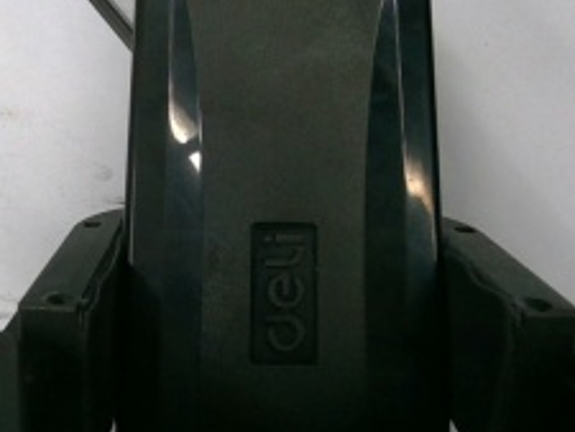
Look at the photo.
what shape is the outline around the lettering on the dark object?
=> it's a tall, narrow rectangle.
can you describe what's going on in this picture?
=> a dark object with glossy side strips and a matte middle panel fills the center of the view, with the word "deli" set sideways in its surface. black gripper parts sit on either side of it near the bottom. the surface behind is pale and mostly plain, with something thin and dark at the top left.
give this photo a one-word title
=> closeup
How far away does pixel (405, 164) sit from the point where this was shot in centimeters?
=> 8.0 centimeters.
